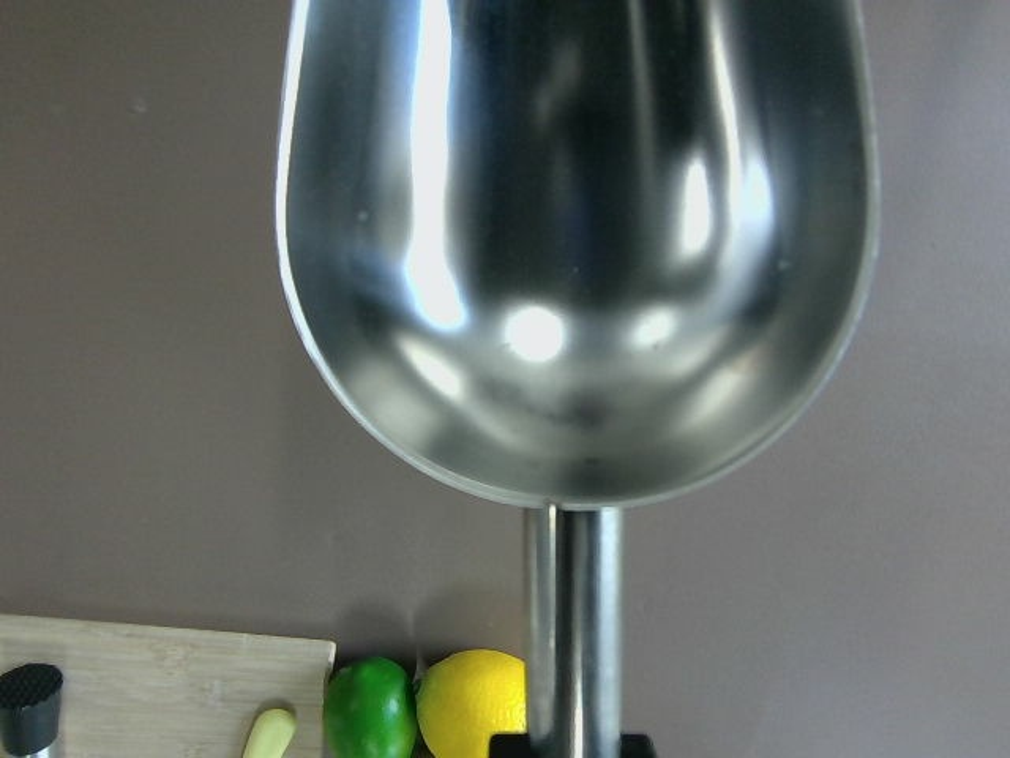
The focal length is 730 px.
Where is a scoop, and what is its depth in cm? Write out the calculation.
Location: (576, 228)
Edges: (325, 378), (826, 378)
Apparent span = 826 - 325 = 501 px
Actual span ≈ 9.4 cm
Depth = focal length · actual span / apparent span = 730 · 9.4 / 501 = 13.7 cm
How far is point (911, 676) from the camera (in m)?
0.48
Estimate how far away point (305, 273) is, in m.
0.13
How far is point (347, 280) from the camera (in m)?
0.13
